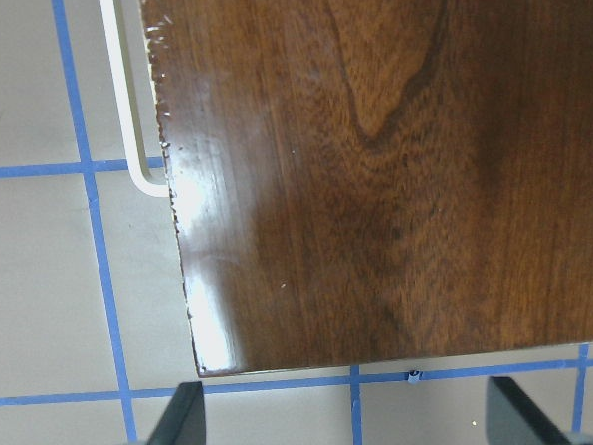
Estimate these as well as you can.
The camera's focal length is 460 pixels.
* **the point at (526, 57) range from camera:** 0.211 meters
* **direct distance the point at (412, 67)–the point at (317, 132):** 0.053 meters
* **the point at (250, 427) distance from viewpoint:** 0.494 meters
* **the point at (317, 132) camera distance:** 0.218 meters
